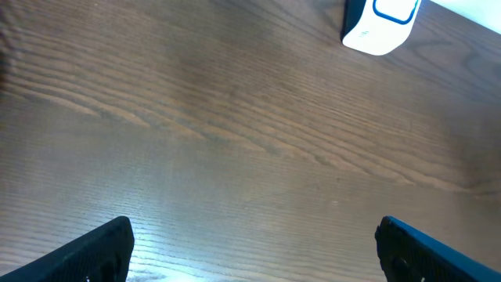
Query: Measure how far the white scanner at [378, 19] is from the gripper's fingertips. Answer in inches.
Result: 15.1 inches
